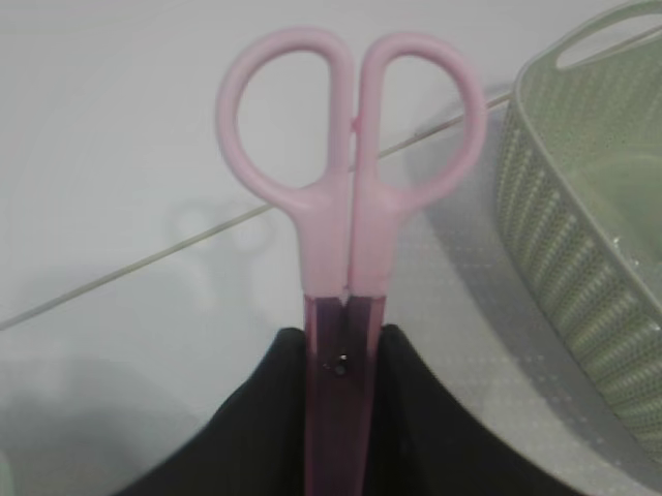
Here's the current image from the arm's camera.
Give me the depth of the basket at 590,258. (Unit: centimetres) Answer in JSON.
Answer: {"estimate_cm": 19.0}
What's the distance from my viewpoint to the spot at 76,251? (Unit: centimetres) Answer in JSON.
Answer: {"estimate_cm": 28.3}
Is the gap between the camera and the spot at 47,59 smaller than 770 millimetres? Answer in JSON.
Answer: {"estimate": true}
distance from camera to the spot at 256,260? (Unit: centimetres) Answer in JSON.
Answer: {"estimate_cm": 27.8}
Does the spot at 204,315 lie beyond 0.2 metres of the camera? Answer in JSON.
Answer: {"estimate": true}
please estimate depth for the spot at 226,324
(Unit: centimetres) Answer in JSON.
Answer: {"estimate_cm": 26.0}
